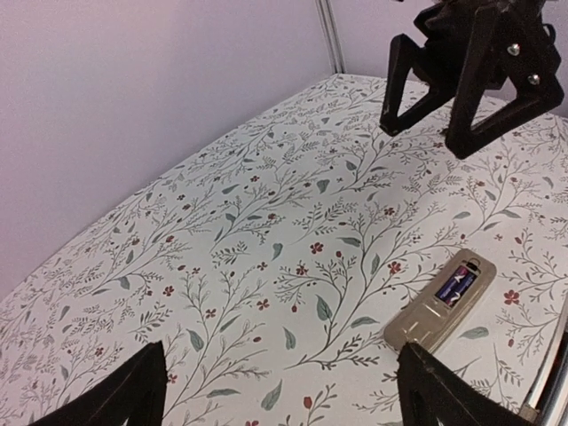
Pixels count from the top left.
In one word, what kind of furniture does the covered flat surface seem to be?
table
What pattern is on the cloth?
grey leafy sprigs with small red flowers
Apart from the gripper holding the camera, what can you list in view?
a tan block with a dark slot, another black gripper, a thin rod
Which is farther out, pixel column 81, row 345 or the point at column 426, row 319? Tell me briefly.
That would be pixel column 81, row 345.
